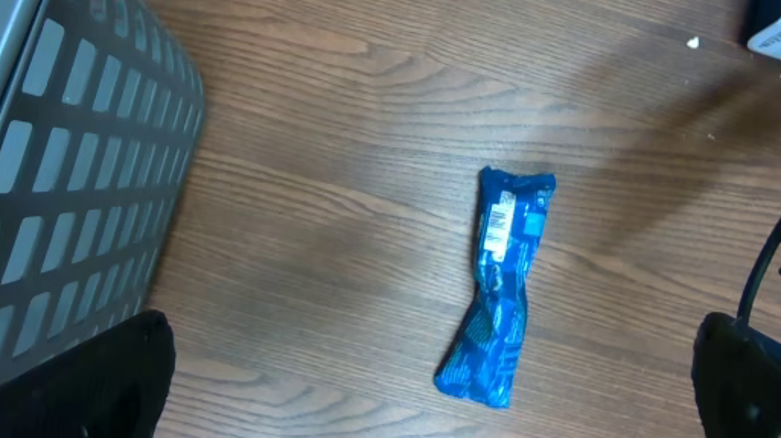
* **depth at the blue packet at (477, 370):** 0.382m
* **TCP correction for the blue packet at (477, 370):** right 0.039m / down 0.238m
